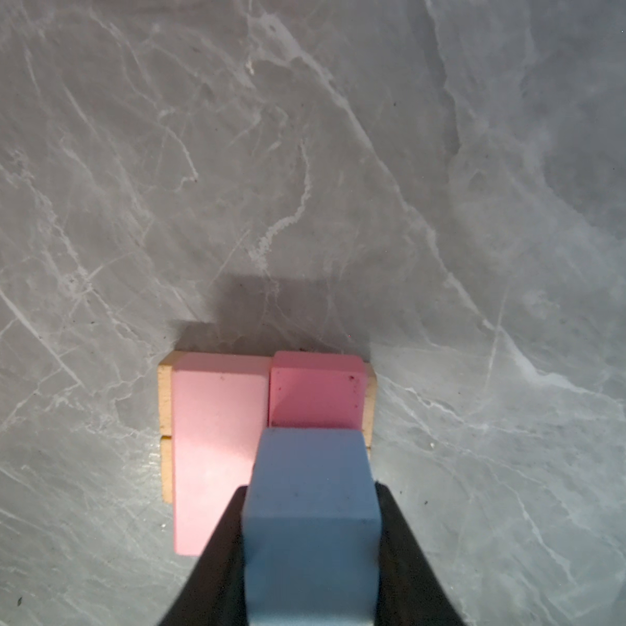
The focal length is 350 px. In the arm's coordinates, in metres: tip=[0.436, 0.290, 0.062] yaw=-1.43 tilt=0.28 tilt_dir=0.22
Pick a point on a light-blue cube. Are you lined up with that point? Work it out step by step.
Light-blue cube: at (311, 520)
Where the gripper would land: (308, 504)
Offset right in the image: about 0.001 m
Offset up in the image: about 0.011 m, after correcting for the viewing angle (in raw pixels, the point is below the landing spot)
Image right, in the arm's axes = (cos(yaw), sin(yaw)) = (cos(-1.43), sin(-1.43)) = (0.140, -0.990)
Image up, in the arm's axes = (-sin(yaw), cos(yaw)) = (0.990, 0.140)
Move = offset right * image right + offset up * image up = 0.001 * (0.140, -0.990) + 0.011 * (0.990, 0.140) = (0.011, 0.001) m
New position = tip + move = (0.436, 0.290) + (0.011, 0.001) = (0.447, 0.291) m
Length of the move = sqrt(0.011^2 + 0.001^2) = 0.011 m
Lined up (within 0.02 m)? 0.011 < 0.02, so yes
